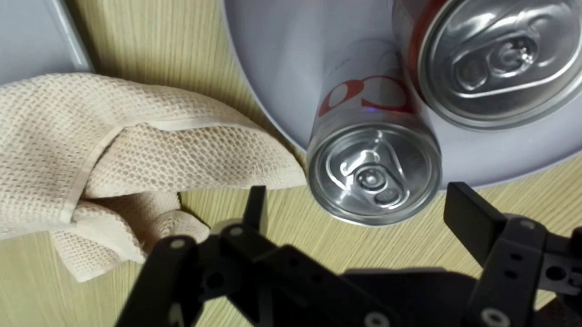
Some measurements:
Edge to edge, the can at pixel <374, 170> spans 5 cm.
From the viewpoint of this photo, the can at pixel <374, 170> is 13 cm away.
